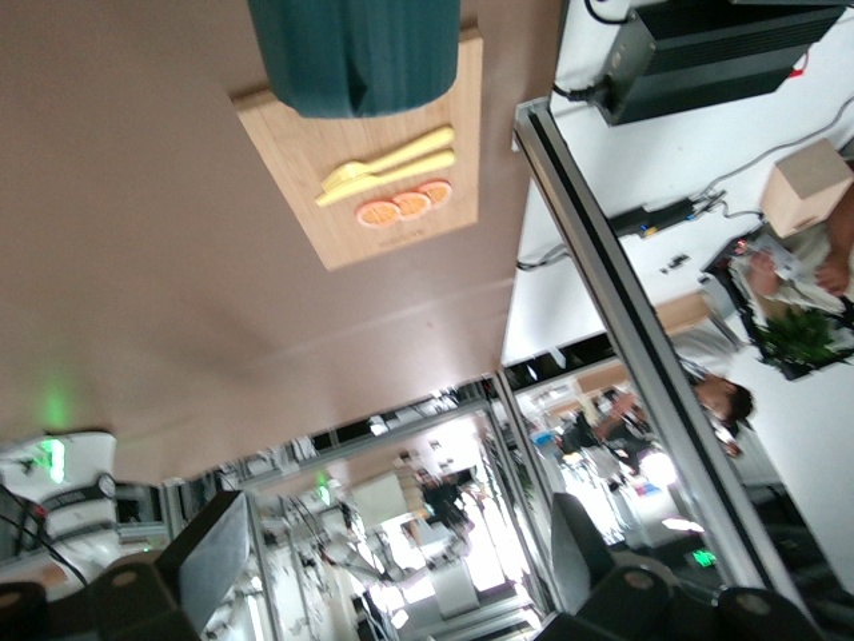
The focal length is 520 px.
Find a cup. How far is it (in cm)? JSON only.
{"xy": [354, 55], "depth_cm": 16.7}
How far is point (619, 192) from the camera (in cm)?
89.8
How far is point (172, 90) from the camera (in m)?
0.444
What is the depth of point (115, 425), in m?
1.095
